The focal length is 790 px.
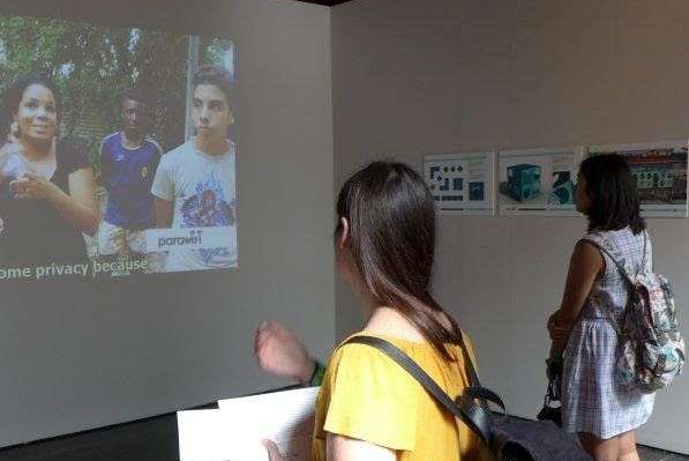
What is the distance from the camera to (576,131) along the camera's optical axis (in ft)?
15.2

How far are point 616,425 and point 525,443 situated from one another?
188cm

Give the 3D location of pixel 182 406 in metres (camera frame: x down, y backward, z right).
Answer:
(1.18, -5.18, -1.09)

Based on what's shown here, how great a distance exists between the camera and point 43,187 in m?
4.44

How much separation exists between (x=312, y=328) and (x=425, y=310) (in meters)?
4.82

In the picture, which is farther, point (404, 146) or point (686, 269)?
point (404, 146)

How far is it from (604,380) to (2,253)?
10.5 feet

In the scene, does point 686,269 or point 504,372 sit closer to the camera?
point 686,269

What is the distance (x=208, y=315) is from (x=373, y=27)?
2.33m

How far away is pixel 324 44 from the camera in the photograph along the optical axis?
599cm

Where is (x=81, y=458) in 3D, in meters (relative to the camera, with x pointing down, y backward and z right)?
(1.26, -4.19, -1.46)

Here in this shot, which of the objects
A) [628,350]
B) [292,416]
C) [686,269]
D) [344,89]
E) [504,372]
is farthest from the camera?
[344,89]

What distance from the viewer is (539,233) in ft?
15.7

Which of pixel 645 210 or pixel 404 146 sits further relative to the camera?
pixel 404 146

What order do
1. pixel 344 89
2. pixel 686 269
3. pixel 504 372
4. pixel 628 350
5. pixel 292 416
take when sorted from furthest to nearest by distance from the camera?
pixel 344 89 → pixel 504 372 → pixel 686 269 → pixel 628 350 → pixel 292 416

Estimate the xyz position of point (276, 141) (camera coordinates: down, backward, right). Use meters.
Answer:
(-0.64, -5.70, -0.50)

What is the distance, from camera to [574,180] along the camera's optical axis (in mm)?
4579

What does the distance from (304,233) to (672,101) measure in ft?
8.62

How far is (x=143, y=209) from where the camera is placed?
492 cm

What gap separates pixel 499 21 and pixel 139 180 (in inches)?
94.6

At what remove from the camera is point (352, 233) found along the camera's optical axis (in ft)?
3.95

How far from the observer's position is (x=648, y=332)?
2.71 meters

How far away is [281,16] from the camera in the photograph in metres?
5.73
